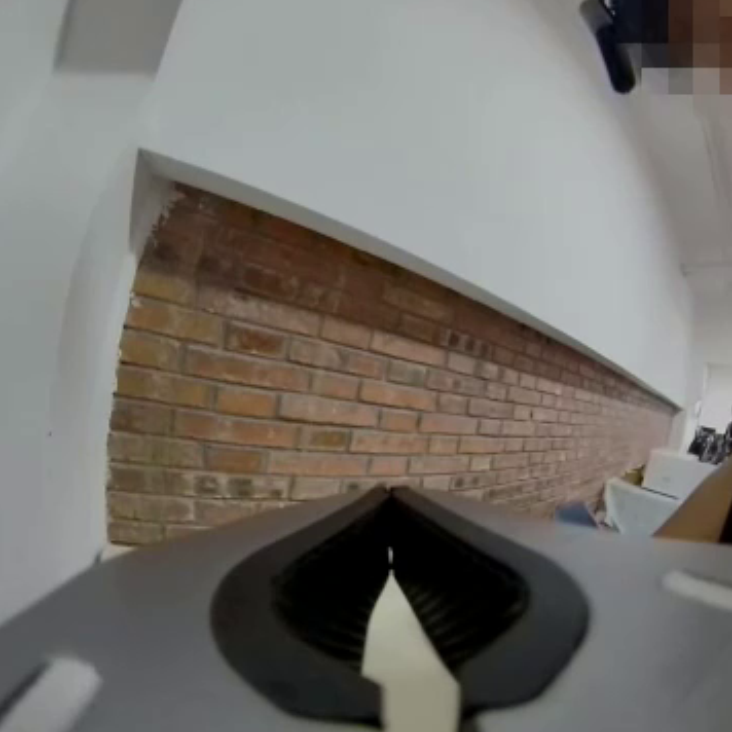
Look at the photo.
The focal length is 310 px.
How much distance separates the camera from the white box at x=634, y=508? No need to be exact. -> About 139cm
